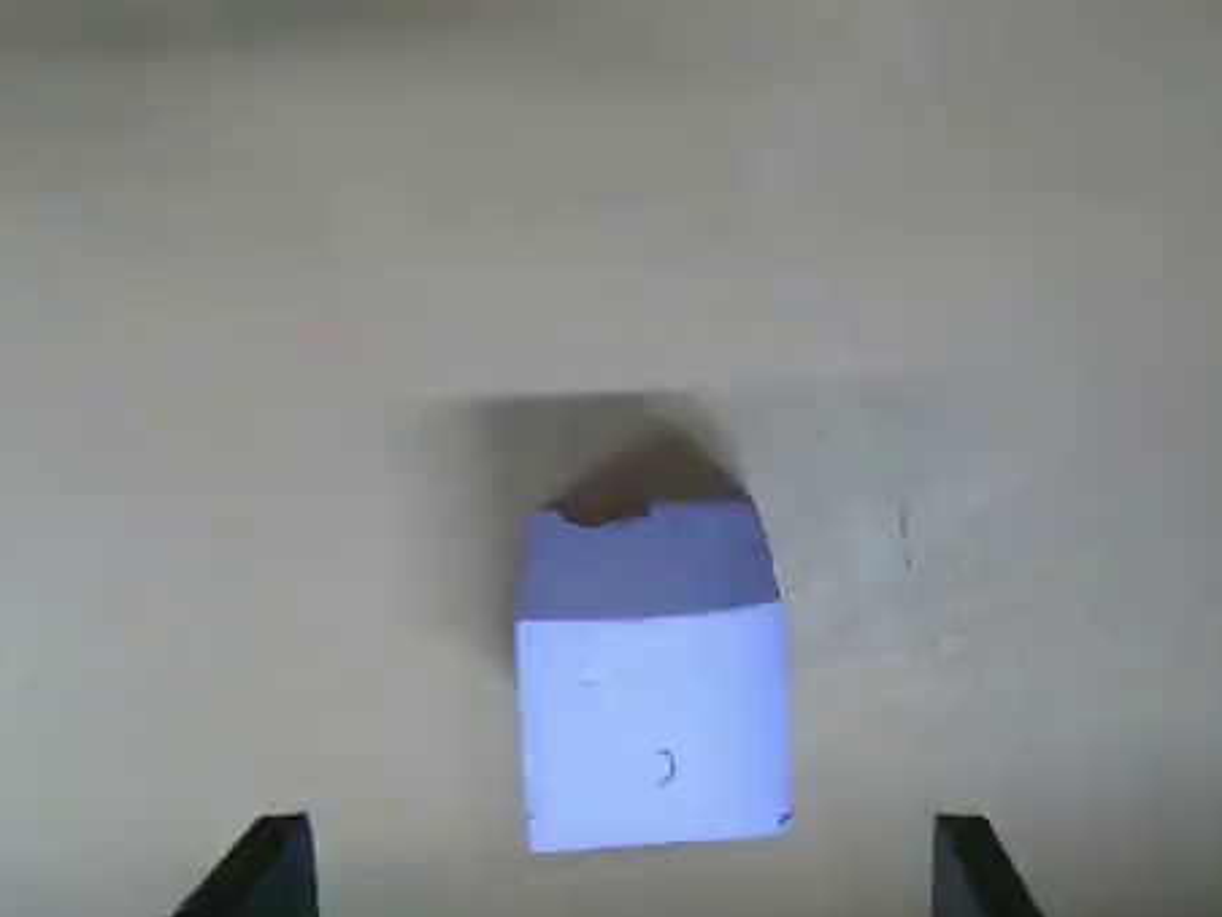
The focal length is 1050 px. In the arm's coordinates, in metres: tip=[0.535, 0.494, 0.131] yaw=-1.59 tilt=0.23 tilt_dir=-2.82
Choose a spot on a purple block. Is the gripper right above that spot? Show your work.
Purple block: pixel (652, 680)
Spot straight below the gripper: (625, 620)
Gap right in the image: about 0.005 m
Gap up in the image: about -0.013 m
Image right, in the arm's axes = (cos(yaw), sin(yaw)) = (cos(-1.59), sin(-1.59)) = (-0.019, -1.000)
Image up, in the arm's axes = (-sin(yaw), cos(yaw)) = (1.000, -0.019)
Move = gap right * image right + gap up * image up = 0.005 * (-0.019, -1.000) + (-0.013) * (1.000, -0.019) = (-0.013, -0.005) m
Target = tip + move = (0.535, 0.494) + (-0.013, -0.005) = (0.522, 0.489) m
Distance to move = sqrt((-0.013)^2 + (-0.005)^2) = 0.014 m
Lined up (within 0.02 m)? 0.014 < 0.02, so yes
